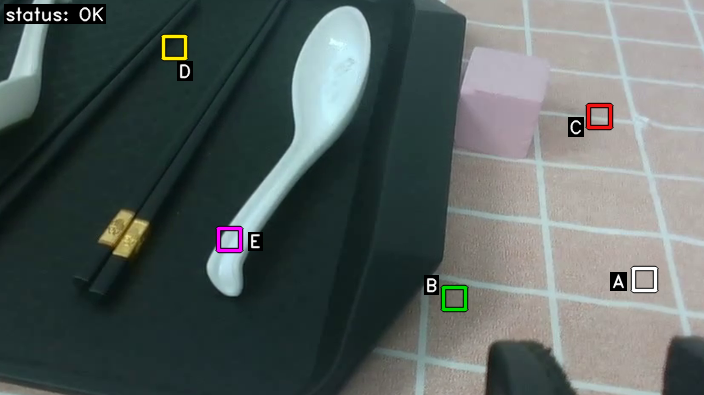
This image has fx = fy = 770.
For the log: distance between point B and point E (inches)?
The straight-line distance between point B and point E is 3.7 inches.
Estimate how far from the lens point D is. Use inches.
The estimated depth of point D from the camera is 16.9 inches.
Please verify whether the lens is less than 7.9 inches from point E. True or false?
false
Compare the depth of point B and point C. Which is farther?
Comparing point B with point C, the object at greater depth is point C.
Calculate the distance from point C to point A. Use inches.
Measured point to point, point C and point A are 4.4 inches apart.
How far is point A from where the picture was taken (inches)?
From the viewpoint of this photo, point A is 12.8 inches away.
